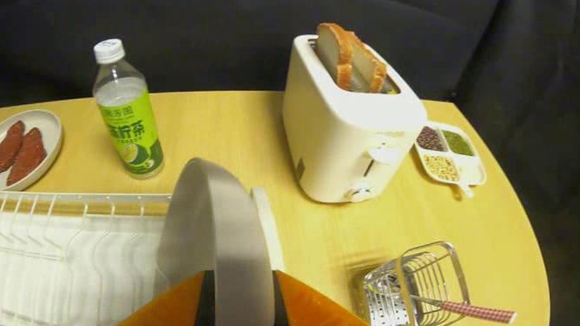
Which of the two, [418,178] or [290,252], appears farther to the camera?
[418,178]

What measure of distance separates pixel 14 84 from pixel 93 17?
267 millimetres

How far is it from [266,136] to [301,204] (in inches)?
5.39

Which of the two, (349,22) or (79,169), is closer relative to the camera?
(79,169)

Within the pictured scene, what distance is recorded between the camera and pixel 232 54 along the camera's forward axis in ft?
1.656

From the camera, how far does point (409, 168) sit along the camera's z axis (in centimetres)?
43.8

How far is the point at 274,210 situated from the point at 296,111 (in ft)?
0.483

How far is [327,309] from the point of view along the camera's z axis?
0.102 m

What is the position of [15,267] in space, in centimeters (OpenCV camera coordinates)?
(-32.5, 15.2, 20.0)

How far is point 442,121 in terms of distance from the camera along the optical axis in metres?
0.556

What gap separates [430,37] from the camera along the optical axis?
1.952ft

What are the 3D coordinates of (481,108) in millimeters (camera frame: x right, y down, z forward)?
(632, -195, 760)

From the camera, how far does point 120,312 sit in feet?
0.707

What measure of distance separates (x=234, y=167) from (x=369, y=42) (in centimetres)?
44.5

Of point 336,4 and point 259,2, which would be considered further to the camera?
point 336,4

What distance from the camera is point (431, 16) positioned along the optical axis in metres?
0.540

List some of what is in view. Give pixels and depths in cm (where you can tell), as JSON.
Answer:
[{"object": "basket", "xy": [419, 288], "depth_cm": 29.5}, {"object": "bottle", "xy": [128, 113], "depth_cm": 25.2}, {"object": "plate", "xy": [218, 248]}, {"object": "toaster", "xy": [345, 135], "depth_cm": 26.9}, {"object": "table", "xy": [324, 239], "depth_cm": 33.2}, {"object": "spoon", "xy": [476, 311]}]

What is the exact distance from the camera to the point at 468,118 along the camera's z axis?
0.813 metres
